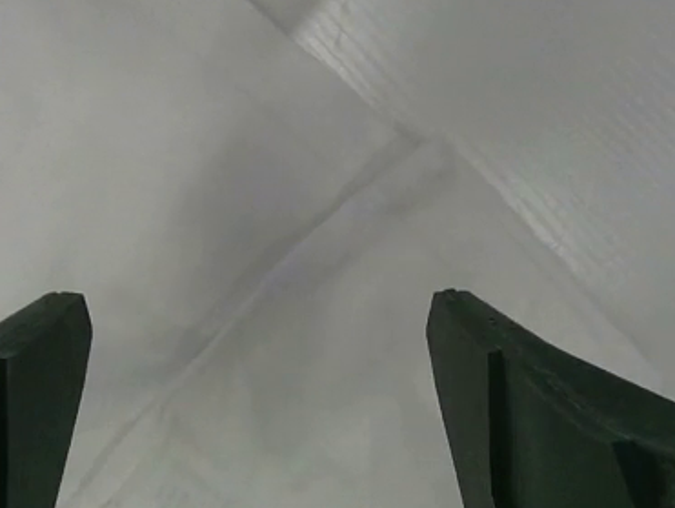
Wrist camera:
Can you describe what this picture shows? Two dark gripper fingers reach in from the lower corners over a pale, creased, sheet-like surface, with a ridged strip running across the upper right.
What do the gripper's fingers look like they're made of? Dark, hard plastic, possibly
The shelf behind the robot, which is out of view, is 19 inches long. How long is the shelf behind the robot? The shelf behind the robot is 19 inches long.
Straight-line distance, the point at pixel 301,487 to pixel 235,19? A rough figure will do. about 14cm
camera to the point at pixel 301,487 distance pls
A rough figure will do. about 22cm
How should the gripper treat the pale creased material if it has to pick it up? Pinch it gently at a raised fold and lift slowly so it doesn't tear.
